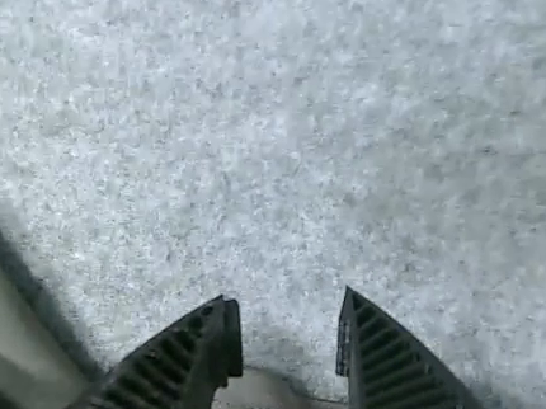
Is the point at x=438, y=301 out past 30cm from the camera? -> no
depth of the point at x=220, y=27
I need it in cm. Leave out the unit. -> 17.1
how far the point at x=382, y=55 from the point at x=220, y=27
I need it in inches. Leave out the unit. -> 1.9
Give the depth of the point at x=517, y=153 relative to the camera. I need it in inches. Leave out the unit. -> 6.1
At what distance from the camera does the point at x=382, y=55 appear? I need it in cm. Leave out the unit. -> 16.1
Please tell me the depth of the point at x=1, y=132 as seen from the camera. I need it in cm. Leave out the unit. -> 19.0
